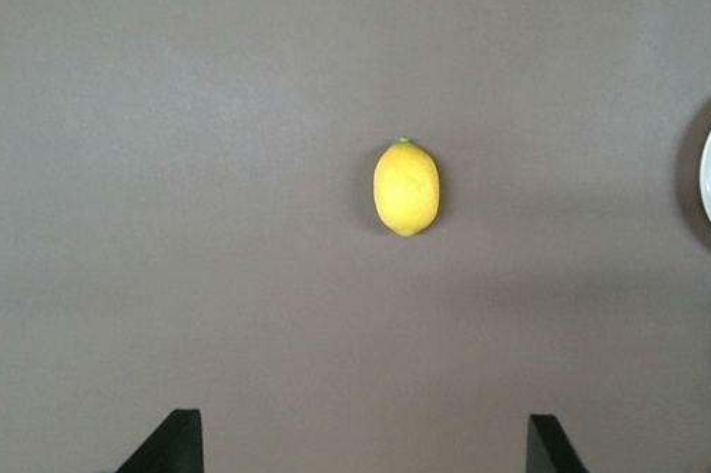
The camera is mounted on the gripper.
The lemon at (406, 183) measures 59 mm across.
